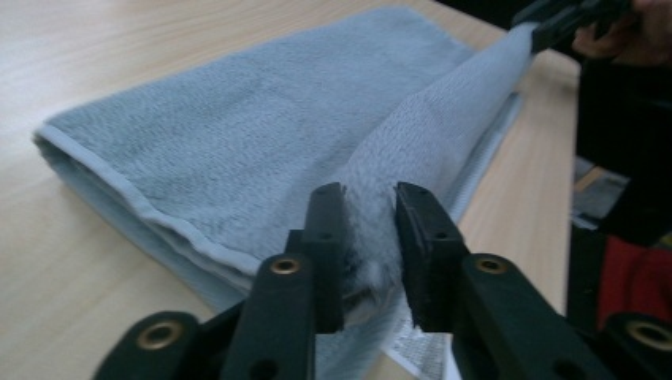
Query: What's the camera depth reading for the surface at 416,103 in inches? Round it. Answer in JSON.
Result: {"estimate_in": 7}
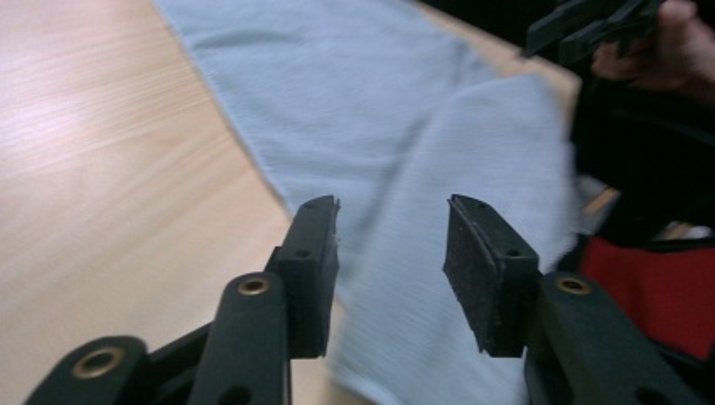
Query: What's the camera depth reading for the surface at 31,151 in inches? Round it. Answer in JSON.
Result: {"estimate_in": 8}
